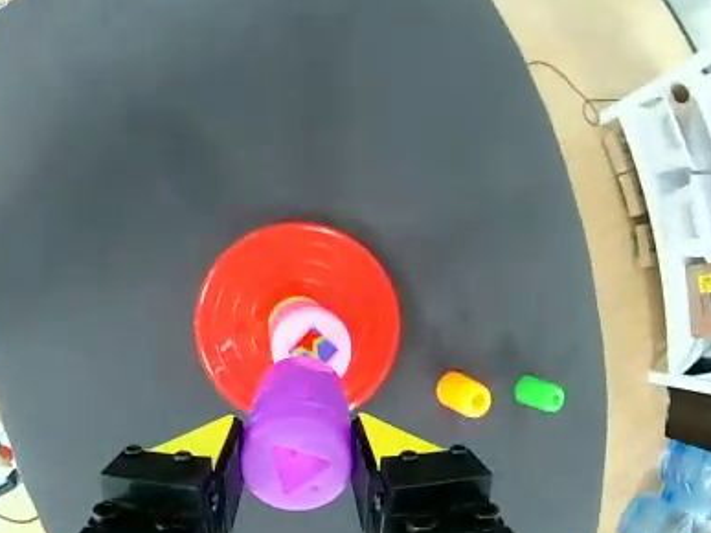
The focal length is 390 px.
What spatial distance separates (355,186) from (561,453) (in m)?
0.370

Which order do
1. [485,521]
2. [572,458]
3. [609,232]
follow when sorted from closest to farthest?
[485,521]
[572,458]
[609,232]

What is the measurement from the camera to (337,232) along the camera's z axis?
0.315 m

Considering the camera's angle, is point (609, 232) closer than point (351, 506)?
No

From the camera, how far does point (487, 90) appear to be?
373 millimetres

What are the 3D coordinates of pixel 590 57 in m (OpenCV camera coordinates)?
(1.061, -0.912, 1.298)

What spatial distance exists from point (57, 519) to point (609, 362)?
5.312 ft

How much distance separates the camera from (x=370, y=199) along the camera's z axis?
34.3 centimetres

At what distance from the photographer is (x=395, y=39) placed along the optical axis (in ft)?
1.178

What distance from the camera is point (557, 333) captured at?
14.51 inches

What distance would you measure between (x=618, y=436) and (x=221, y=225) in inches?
66.53

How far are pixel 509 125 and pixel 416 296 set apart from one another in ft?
0.693

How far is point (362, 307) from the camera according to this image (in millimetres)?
312

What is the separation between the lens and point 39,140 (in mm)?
288

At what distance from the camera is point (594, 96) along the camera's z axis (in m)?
1.279

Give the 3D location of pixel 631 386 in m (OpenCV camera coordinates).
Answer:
(1.143, 0.467, 1.238)

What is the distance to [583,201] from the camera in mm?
1234

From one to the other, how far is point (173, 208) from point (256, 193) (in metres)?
0.075

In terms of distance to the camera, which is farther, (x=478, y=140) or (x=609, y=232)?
(x=609, y=232)

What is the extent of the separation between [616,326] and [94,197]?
5.196 feet

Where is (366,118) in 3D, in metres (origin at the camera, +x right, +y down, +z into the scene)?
(0.013, -0.139, 0.348)

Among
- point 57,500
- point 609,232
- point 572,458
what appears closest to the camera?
point 57,500

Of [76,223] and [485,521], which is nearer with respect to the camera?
[485,521]
